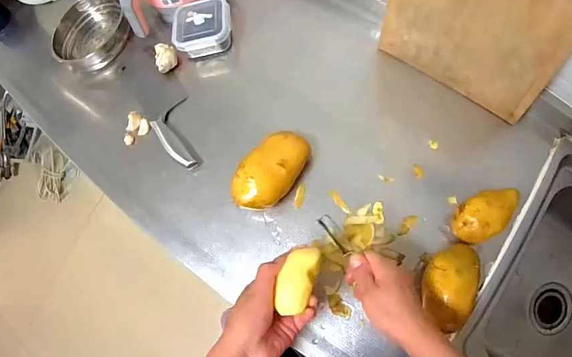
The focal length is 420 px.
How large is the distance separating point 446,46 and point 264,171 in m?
0.324

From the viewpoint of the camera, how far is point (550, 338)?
2.193 feet

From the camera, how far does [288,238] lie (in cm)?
59.5

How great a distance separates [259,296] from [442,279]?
0.776 feet

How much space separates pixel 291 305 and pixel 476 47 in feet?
1.416

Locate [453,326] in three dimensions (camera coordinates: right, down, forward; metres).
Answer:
(0.212, 0.191, 0.476)

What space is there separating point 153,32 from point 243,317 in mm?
587

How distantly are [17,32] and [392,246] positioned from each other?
40.08 inches

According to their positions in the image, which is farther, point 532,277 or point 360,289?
point 532,277

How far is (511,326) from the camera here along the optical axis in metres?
0.688

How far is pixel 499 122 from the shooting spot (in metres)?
0.626

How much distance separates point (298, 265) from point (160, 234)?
277mm

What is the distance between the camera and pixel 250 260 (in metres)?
0.597

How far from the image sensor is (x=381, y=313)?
41.0 cm

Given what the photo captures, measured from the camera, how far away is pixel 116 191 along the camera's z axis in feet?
2.139

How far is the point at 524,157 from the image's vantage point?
2.030 ft

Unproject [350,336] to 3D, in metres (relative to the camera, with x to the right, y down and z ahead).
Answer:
(0.086, 0.219, 0.541)

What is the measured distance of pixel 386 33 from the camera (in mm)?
598

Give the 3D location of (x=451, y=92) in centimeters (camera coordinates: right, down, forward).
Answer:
(27.2, -14.5, 64.0)
